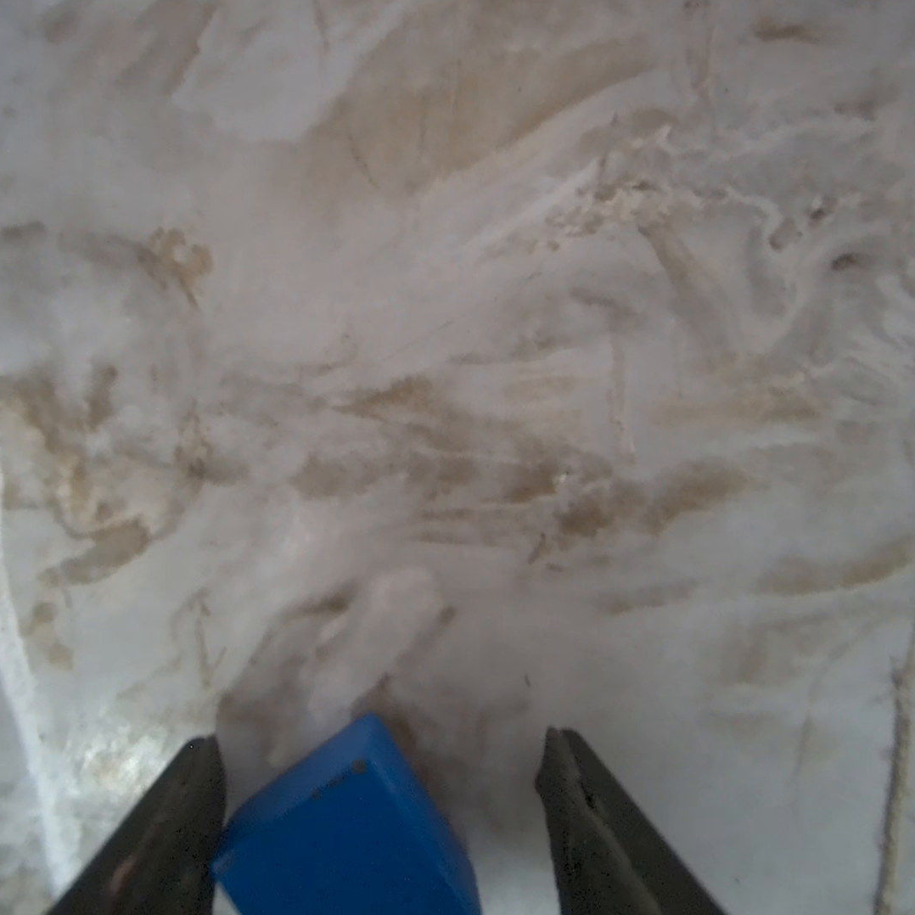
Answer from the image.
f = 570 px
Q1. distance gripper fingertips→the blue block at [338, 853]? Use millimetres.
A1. 13

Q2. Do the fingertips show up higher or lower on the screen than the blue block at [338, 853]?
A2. higher

